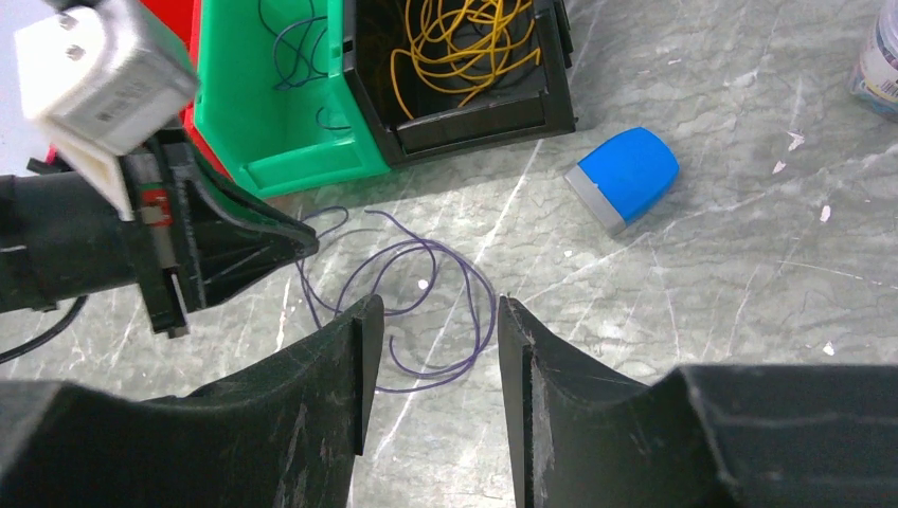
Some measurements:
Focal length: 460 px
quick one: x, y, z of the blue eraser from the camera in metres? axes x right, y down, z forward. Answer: (0.090, -0.039, 0.249)
